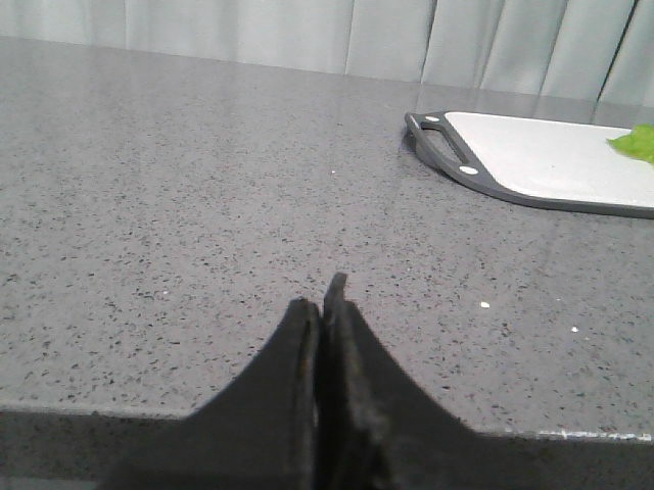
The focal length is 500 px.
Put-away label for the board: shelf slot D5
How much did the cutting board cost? I can't tell its price from the photo.
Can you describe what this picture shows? It shows a speckled grey countertop with a white, dark-rimmed board holding something green at the right, and the dark tip of a gripper at the bottom.
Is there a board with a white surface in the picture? Yes, there is a white board with a dark rim.
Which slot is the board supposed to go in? Shelf slot D5.
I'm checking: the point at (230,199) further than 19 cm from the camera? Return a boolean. true
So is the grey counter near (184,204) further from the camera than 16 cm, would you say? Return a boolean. true
